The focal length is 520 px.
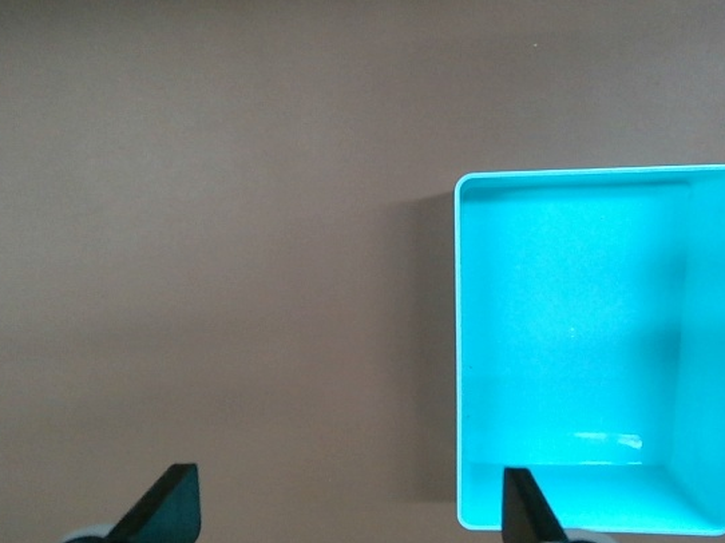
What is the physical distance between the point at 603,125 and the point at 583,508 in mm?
362

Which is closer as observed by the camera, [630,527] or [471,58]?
[630,527]

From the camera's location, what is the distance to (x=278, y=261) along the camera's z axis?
1.803ft

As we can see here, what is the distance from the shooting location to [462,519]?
1.484 feet

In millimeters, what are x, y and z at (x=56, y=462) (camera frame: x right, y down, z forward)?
(-364, 228, 623)

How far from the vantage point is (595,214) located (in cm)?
49.6

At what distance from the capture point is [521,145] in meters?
0.498

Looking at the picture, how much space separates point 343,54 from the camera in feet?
1.677

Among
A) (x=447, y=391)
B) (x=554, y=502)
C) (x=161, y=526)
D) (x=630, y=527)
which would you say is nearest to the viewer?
(x=161, y=526)

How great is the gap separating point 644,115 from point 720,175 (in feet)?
0.303

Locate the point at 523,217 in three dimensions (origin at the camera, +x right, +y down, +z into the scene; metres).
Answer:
(0.160, -0.054, 0.507)

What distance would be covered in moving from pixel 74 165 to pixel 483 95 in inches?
16.99

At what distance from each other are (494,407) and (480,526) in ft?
0.419

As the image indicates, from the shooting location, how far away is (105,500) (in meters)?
0.622

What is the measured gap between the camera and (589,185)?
492mm

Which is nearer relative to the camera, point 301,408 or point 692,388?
point 692,388

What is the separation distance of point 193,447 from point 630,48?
615mm

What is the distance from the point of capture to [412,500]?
1.856ft

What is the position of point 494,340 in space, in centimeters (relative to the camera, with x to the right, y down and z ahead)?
(13.7, 7.1, 52.8)

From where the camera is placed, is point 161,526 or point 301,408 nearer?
point 161,526

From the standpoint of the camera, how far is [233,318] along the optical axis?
0.566m

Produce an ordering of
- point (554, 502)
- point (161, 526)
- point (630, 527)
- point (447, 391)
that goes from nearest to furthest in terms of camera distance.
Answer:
1. point (161, 526)
2. point (630, 527)
3. point (554, 502)
4. point (447, 391)

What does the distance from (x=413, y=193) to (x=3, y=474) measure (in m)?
0.595
